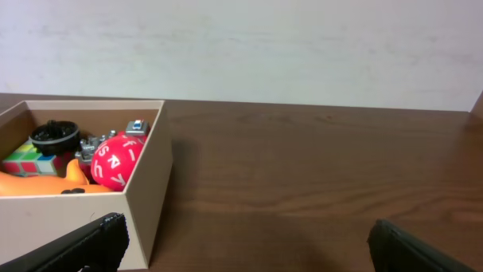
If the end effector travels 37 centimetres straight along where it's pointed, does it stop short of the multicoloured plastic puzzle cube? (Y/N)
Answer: N
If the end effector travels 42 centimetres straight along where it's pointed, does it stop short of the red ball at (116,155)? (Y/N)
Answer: N
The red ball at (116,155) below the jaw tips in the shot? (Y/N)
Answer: N
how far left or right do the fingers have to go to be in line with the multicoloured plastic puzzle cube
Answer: Left by 26.3 centimetres
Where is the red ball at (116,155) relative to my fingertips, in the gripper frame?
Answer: Left by 13.9 centimetres, then down by 5.5 centimetres, then forward by 17.0 centimetres
